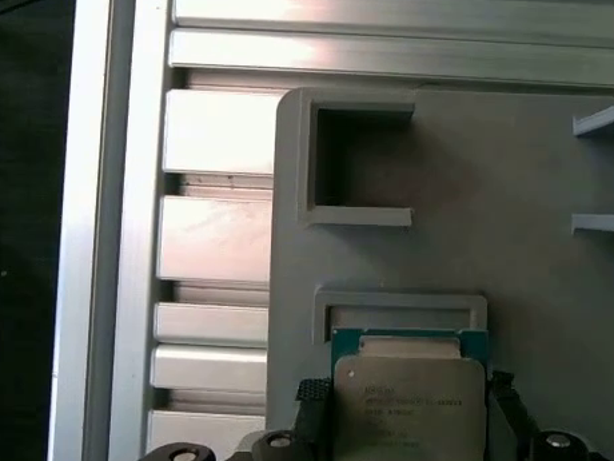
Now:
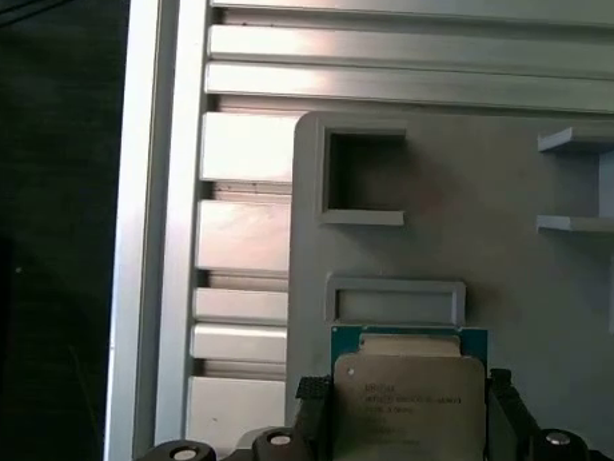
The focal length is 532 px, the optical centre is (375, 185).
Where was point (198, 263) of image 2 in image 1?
[160, 273]
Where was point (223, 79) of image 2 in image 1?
[192, 50]
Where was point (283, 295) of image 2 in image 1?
[263, 312]
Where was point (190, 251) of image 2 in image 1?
[150, 258]
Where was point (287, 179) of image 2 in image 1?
[269, 171]
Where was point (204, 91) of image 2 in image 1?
[169, 64]
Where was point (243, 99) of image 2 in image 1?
[216, 74]
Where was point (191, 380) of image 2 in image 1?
[151, 414]
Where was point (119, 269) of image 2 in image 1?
[64, 280]
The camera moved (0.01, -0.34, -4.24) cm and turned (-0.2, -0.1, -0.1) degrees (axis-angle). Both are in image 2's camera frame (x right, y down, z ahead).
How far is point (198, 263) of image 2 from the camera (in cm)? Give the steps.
Same point in image 1: (160, 273)
Lens distortion: small
Without the rotation = (160, 273) rotated by (0.2, 0.1, 0.1) degrees = (161, 271)
Disparity in x = 161 − 198 = -37 px
Pixels from centre = 161 − 375 = -214 px
Depth = (focal length × move right − pixels from centre × move ahead) ÷ disparity = (532 × 0.01 − (-214) × (-4.24)) ÷ (-37) = (5.32 − 907.36) ÷ (-37) = -902.04 ÷ (-37) = 24.4 cm
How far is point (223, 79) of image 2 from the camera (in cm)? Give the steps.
Same point in image 1: (192, 50)
Lens distortion: small
Without the rotation = (192, 50) rotated by (0.2, 0.1, 0.1) degrees = (193, 48)
Disparity in y = 48 − 79 = -31 px
Pixels from centre = 48 − 185 = -137 px
Depth = (focal length × move down − pixels from centre × move ahead) ÷ disparity = (532 × (-0.34) − (-137) × (-4.24)) ÷ (-31) = (-180.88 − 580.88) ÷ (-31) = -761.76 ÷ (-31) = 24.6 cm
